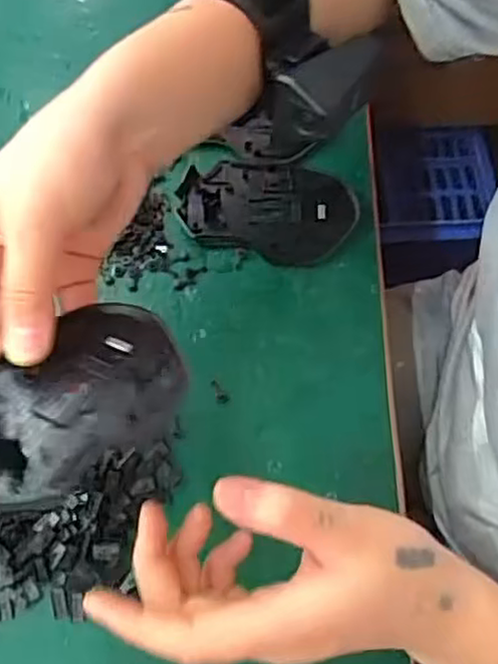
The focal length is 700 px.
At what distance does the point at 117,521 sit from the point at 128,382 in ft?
0.431

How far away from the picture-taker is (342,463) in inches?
16.12

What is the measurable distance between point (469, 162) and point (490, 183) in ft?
0.125

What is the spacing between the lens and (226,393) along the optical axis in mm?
415

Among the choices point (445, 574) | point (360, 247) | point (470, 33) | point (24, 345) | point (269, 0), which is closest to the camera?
point (24, 345)

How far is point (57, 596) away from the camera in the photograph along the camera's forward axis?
36.1cm

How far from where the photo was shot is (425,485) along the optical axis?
516 millimetres

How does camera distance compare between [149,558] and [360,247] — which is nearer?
[149,558]

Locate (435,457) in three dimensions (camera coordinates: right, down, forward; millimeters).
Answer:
(131, 90, 515)

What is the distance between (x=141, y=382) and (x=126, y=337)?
29 millimetres

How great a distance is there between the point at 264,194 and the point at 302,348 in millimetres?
113

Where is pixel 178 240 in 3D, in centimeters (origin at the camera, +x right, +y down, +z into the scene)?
(-4.7, -6.0, 45.4)

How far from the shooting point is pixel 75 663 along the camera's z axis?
352mm

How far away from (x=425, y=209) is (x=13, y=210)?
2.322ft

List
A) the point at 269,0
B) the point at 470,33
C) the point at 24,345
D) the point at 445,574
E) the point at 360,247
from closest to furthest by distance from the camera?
the point at 24,345, the point at 445,574, the point at 269,0, the point at 470,33, the point at 360,247

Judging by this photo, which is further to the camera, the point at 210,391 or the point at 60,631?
the point at 210,391

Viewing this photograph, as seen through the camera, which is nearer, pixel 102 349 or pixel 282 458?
pixel 102 349

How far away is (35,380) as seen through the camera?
0.273 metres

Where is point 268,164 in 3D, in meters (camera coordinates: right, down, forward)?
(0.012, -0.113, 0.478)

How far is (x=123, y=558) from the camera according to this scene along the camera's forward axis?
37.0cm

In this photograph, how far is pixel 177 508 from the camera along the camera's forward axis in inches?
15.25

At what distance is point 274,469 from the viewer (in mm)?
401

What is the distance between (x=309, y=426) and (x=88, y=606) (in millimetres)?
185
